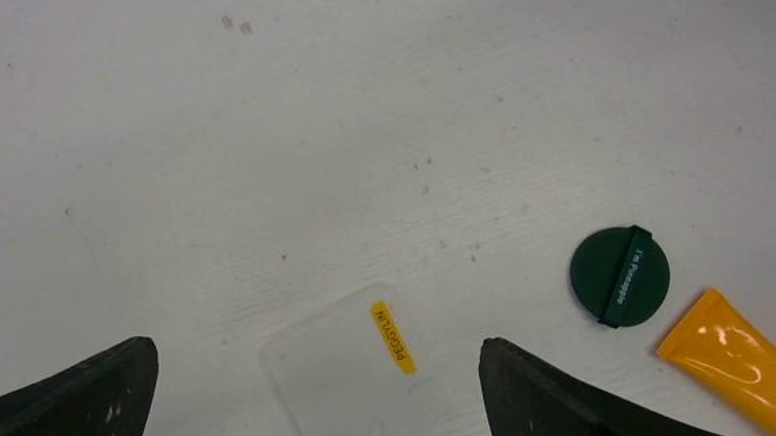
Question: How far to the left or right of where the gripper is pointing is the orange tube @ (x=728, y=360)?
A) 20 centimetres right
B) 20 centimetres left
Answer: A

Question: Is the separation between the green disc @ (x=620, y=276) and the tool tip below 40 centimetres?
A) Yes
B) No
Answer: A

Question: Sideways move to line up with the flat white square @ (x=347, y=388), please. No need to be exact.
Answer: 1 centimetre right

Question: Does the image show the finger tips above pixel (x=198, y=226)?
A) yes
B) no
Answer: B

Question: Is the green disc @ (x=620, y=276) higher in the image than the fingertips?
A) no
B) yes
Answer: B

